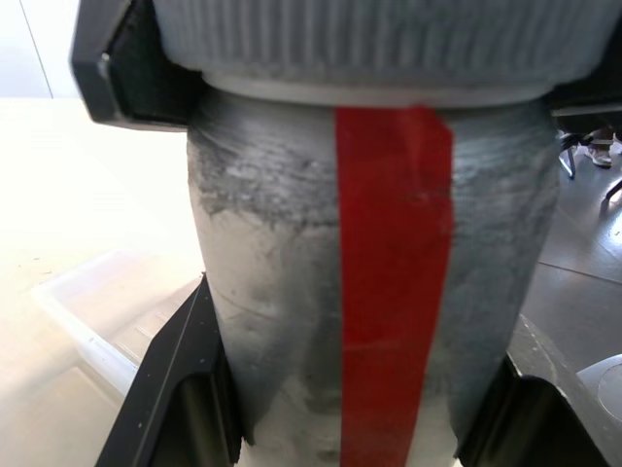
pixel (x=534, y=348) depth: 0.06 m.
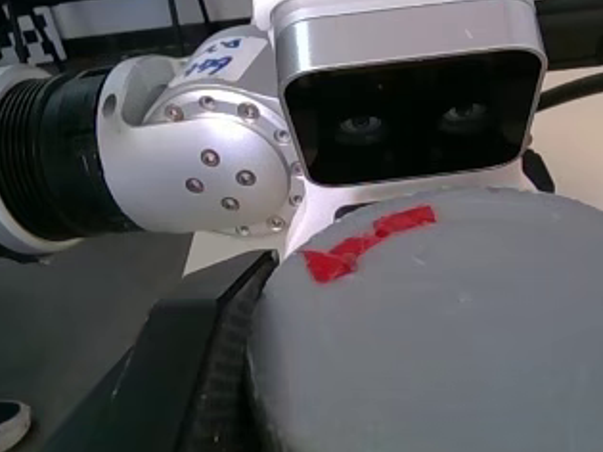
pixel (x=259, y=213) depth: 0.24 m.
